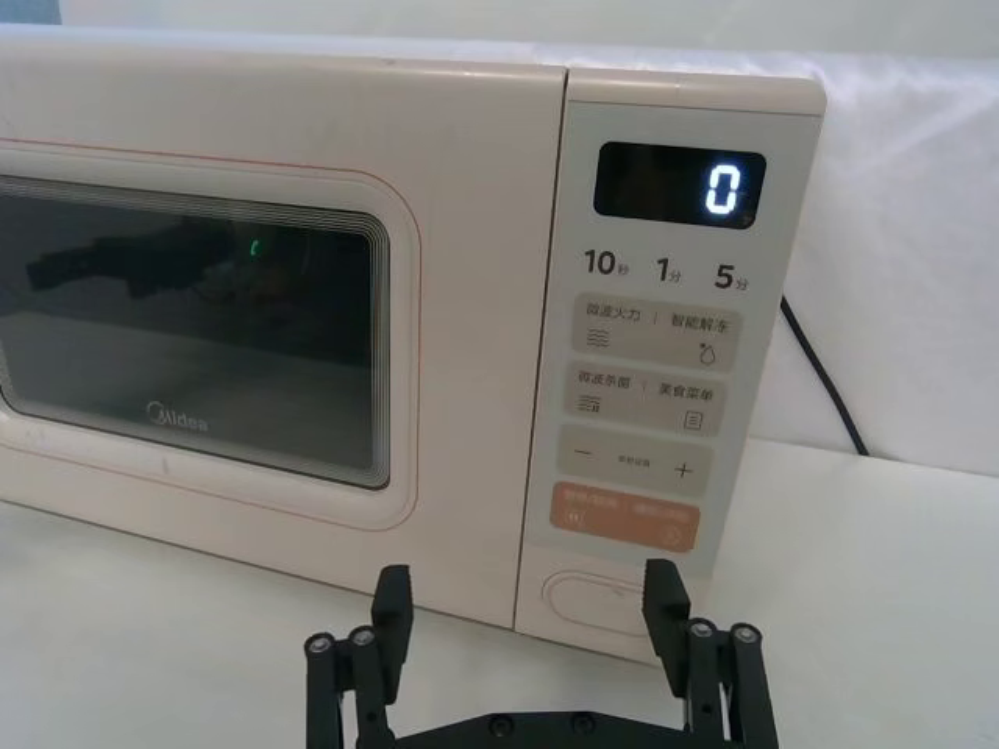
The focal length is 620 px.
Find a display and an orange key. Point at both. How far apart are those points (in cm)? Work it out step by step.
Display: at (679, 186), depth ≈ 19.9 cm
Orange key: at (625, 512), depth ≈ 24.6 cm
Offset across the image ≈ 11.6 cm
Depth offset = 24.6 - 19.9 = 4.7 cm
Distance = √(offset across the image² + depth offset²) = √(11.6² + 4.7²) = 12.5 cm
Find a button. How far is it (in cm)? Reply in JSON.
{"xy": [607, 596], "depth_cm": 26.3}
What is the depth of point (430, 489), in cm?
26.8
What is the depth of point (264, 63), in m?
0.22
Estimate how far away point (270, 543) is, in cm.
30.4
